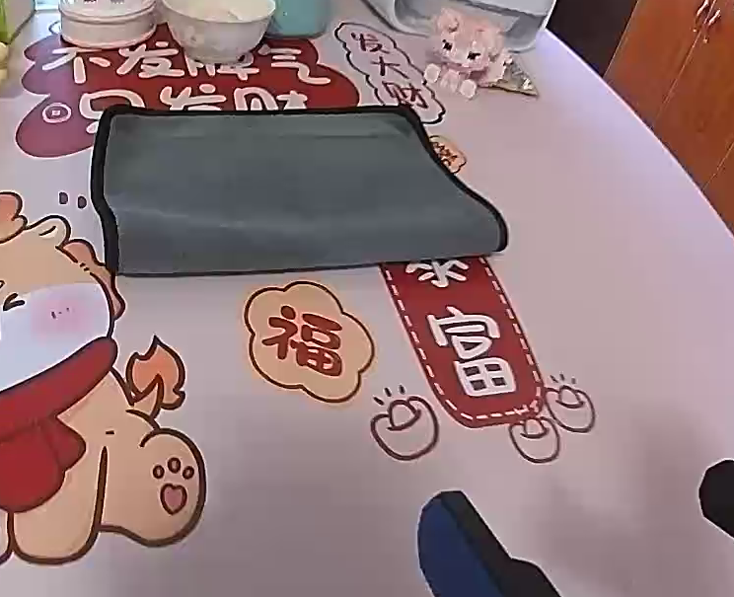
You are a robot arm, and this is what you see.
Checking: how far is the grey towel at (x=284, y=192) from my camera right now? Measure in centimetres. 43.6 cm
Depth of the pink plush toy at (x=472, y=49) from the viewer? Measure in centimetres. 62.1 cm
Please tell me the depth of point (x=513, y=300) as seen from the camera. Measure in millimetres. 454 mm
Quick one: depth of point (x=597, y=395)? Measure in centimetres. 42.1 cm
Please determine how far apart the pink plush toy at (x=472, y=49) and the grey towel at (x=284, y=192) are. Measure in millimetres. 323 mm
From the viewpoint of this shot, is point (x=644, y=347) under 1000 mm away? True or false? true
